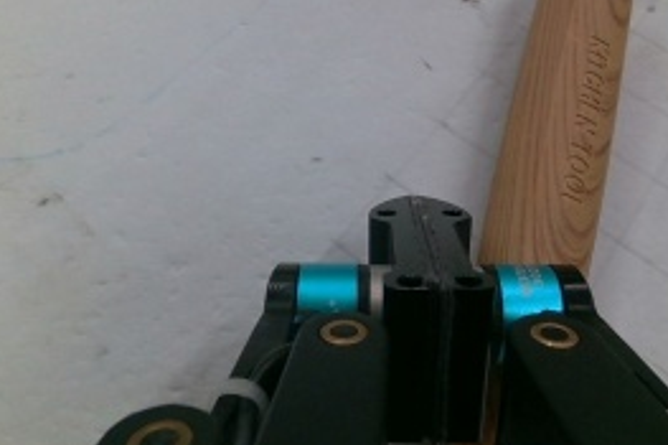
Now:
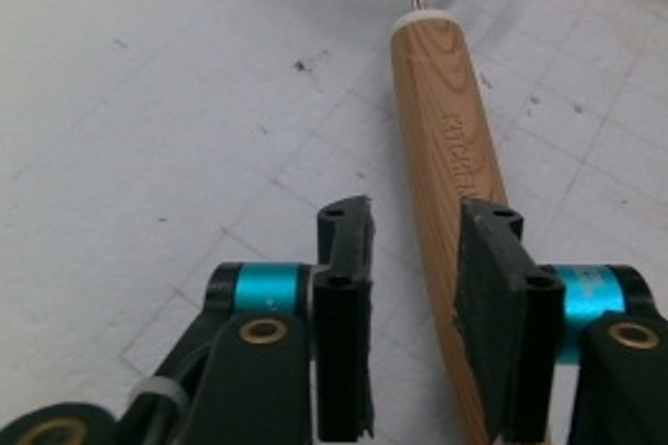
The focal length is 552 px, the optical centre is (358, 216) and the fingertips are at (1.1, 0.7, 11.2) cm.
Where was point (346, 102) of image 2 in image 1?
[520, 41]
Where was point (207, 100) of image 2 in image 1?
[360, 27]
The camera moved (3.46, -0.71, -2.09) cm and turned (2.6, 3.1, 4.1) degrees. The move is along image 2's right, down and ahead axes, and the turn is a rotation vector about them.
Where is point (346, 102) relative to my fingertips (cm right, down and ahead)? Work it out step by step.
Match in image 1: (520, 41)
Lens distortion: small
Without the rotation = (520, 41) rotated by (-2.6, -3.1, -4.1) degrees = (474, 61)
Shift in x = 474 − 346 = 128 px
Pixels from centre = 474 − 358 = 116 px
Depth = (focal length × move right − pixels from centre × move ahead) / shift = (552 × 3.46 − 116 × (-2.09)) / 128 = (1909.92 − (-242.44)) / 128 = 2152.36 / 128 = 16.8 cm
Right of the camera = (x − centre x) × depth / focal length = (346 − 358) × 16.8 / 552 = -0.4 cm
Down from the camera = (y − centre y) × depth / focal length = (102 − 216) × 16.8 / 552 = -3.5 cm
From the fingertips = (right, down, depth) − fingertips = (-0.4, -3.5, 16.8) − (1.1, 0.7, 11.2) = (-1.5, -4.2, 5.6) cm
Between the fingers? no
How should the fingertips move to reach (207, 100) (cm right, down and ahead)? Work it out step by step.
Match in image 1: (360, 27)
Lens distortion: small
Without the rotation = (360, 27) rotated by (-2.6, -3.1, -4.1) degrees = (318, 56)
Shift in x = 318 − 207 = 111 px
Pixels from centre = 318 − 358 = -40 px
Depth = (focal length × move right − pixels from centre × move ahead) / shift = (552 × 3.46 − (-40) × (-2.09)) / 111 = (1909.92 − 83.6) / 111 = 1826.32 / 111 = 16.5 cm
Right of the camera = (x − centre x) × depth / focal length = (207 − 358) × 16.5 / 552 = -4.5 cm
Down from the camera = (y − centre y) × depth / focal length = (100 − 216) × 16.5 / 552 = -3.5 cm
From the fingertips = (right, down, depth) − fingertips = (-4.5, -3.5, 16.5) − (1.1, 0.7, 11.2) = (-5.6, -4.2, 5.3) cm
Between the fingers? no
